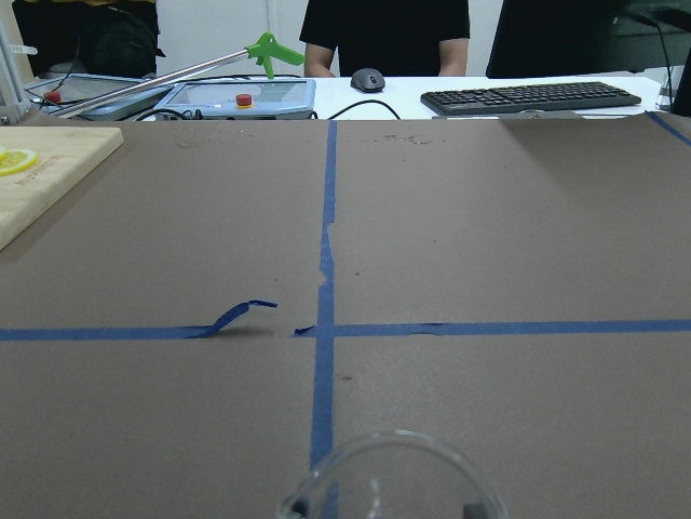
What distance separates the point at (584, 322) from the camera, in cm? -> 29.7 centimetres
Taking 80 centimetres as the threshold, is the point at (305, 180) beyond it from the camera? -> no
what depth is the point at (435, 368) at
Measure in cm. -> 26.5 centimetres
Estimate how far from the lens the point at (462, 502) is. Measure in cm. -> 20.0 centimetres
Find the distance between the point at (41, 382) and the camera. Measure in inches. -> 10.0 inches
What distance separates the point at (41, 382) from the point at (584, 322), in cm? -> 30.2 centimetres
